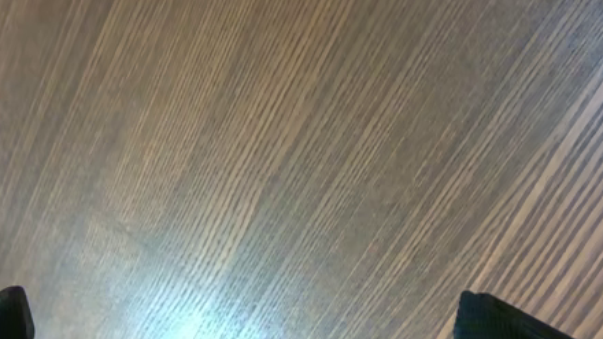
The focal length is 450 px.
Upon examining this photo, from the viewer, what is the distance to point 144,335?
288 millimetres

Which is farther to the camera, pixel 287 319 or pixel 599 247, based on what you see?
pixel 287 319

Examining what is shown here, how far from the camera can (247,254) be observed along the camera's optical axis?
26.6cm

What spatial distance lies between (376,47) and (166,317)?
0.208 metres

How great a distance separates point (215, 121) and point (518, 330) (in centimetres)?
20.4

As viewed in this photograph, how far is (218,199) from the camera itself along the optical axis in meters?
0.264

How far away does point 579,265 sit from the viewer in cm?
23.6

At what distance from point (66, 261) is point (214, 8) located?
0.195 m

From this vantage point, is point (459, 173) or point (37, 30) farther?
point (37, 30)

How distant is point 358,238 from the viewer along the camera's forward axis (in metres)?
0.253

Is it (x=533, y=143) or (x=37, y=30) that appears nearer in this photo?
(x=533, y=143)

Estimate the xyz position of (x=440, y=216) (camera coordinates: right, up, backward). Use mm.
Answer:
(72, -24, -243)

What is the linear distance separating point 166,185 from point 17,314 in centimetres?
18.7

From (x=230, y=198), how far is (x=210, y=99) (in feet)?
0.195

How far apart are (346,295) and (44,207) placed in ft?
0.678

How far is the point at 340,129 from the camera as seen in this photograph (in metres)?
0.245

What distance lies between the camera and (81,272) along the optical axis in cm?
29.0

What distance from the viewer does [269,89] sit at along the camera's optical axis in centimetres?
24.9

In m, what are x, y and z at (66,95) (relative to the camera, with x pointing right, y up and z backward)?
(-0.153, 0.048, -0.272)

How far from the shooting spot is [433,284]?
250 millimetres

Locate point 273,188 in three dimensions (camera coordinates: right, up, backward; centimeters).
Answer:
(-1.7, -1.1, -25.7)
